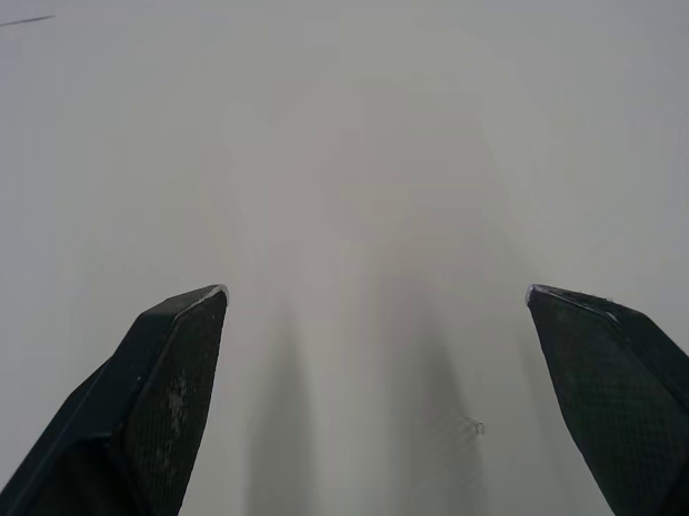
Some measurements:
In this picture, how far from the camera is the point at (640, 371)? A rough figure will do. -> 64 millimeters
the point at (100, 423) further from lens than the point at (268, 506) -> no
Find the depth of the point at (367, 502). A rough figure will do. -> 116 millimeters
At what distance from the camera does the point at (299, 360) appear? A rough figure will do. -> 138 millimeters
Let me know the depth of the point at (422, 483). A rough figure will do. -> 117 millimeters
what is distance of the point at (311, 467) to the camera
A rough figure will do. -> 122 millimeters
